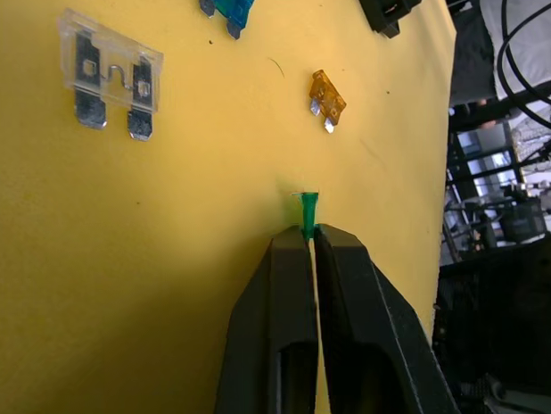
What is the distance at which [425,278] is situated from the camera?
0.181m

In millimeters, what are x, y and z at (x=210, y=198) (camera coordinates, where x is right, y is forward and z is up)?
(-15, 81, 2)

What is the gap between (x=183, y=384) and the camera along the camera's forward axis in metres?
0.067

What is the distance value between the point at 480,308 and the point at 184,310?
0.293 metres

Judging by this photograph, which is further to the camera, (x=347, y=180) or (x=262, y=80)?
(x=347, y=180)

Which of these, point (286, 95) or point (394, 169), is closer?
point (286, 95)

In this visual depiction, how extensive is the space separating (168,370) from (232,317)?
1.6cm

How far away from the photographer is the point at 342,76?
0.156 metres

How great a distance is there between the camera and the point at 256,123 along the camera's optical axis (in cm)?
10.0

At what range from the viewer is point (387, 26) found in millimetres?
214

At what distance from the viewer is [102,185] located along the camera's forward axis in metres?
0.064

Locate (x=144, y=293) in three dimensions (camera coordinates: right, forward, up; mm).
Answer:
(-24, 65, -16)

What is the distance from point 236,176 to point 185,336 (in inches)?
1.55

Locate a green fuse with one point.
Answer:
(308, 211)

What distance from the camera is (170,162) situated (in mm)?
75

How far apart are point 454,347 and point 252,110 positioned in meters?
0.278

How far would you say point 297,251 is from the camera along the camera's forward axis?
81mm

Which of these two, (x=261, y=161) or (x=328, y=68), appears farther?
(x=328, y=68)
